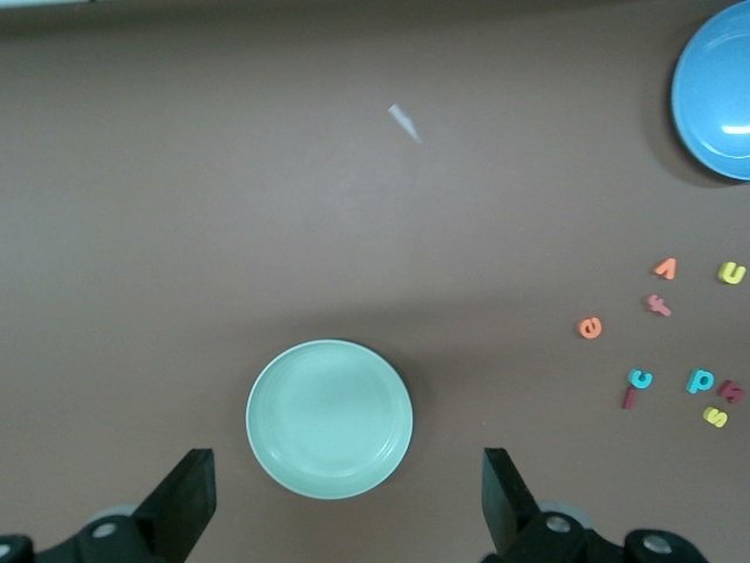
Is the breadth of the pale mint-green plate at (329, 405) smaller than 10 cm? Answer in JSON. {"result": false}
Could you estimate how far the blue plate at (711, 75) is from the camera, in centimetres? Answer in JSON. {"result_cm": 52.1}
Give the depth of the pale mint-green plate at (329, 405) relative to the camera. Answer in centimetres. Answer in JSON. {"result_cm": 55.8}
